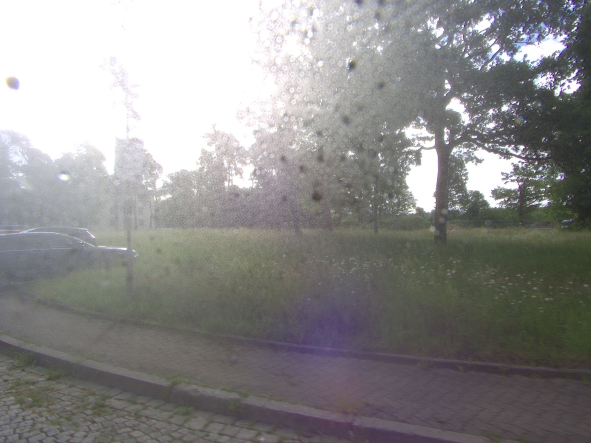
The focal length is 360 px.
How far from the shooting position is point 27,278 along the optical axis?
9.38 m

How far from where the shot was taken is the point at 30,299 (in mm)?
7487

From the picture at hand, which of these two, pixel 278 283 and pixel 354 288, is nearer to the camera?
pixel 354 288

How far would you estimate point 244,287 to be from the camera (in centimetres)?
630

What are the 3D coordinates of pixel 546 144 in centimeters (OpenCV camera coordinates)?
(1361, -403, 2006)

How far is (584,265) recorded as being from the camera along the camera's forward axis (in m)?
9.39

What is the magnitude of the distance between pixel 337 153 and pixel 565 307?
12.9 metres

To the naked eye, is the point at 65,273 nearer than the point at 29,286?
No

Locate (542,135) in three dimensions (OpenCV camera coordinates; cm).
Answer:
(1193, -399, 1790)

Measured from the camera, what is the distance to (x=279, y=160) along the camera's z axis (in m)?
30.0

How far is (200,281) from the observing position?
20.6 feet

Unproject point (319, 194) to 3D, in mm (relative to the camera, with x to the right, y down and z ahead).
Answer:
(2103, -2292, 32241)

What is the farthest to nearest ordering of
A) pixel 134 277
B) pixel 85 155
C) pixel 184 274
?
pixel 85 155
pixel 184 274
pixel 134 277

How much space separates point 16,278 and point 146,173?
5.56m

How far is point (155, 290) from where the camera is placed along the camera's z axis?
616cm

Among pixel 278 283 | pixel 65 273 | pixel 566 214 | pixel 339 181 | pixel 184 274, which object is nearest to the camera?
pixel 278 283

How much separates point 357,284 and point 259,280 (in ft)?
5.37

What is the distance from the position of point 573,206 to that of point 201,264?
142 feet

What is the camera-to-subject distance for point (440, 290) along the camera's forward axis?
16.8ft

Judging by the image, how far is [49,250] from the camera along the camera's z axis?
974 centimetres

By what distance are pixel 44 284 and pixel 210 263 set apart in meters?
4.20

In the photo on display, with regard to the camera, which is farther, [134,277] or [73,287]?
[73,287]

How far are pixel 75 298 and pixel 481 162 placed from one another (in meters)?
23.3
